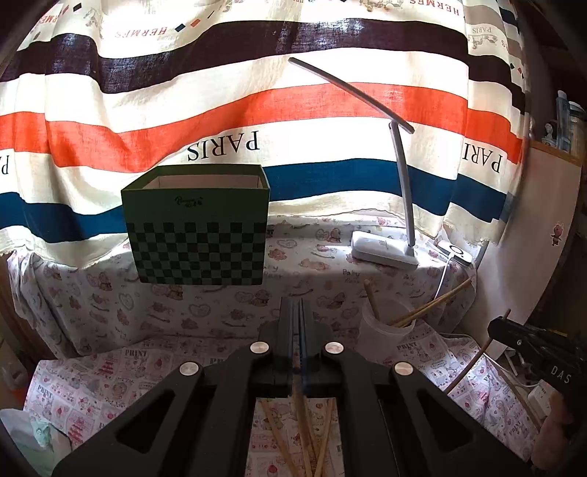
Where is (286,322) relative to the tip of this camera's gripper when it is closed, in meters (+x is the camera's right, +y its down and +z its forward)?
(-0.002, 0.000, -0.033)

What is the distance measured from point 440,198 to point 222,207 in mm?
329

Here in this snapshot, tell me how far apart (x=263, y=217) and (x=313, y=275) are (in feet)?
0.439

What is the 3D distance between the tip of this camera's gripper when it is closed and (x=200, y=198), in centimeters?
15.5

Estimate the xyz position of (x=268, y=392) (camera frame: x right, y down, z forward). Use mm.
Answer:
(-8, 51, 67)

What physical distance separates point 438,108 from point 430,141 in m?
0.058

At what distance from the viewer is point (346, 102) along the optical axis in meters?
0.310

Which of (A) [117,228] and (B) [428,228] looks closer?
(A) [117,228]

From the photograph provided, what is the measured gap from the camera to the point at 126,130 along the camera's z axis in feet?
0.703

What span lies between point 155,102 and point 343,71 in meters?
0.288

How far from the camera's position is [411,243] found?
37.2cm

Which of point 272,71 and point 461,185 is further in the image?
point 461,185

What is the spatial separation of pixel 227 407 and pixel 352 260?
0.351 metres

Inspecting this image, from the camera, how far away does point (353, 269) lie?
35.6 centimetres

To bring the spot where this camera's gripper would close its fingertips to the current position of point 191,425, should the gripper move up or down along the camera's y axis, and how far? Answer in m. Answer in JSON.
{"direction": "down", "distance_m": 0.020}

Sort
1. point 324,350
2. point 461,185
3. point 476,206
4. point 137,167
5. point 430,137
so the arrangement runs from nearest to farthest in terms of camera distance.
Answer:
point 324,350 → point 137,167 → point 430,137 → point 476,206 → point 461,185

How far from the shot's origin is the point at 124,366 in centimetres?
27.5

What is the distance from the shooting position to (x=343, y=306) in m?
0.387

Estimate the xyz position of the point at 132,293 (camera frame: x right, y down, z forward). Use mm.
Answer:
(-248, 76, 281)

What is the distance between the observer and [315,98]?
31.8cm

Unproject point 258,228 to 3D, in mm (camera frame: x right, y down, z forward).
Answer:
(-39, -19, 253)

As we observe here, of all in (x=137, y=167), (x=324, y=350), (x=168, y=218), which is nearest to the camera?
(x=324, y=350)

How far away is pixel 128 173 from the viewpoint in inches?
9.58

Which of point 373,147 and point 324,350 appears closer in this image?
point 324,350

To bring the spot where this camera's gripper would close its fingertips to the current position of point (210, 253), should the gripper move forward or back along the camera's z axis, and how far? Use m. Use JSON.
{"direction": "forward", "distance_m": 0.126}

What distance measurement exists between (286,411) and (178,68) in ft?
1.576

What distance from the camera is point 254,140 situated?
0.348m
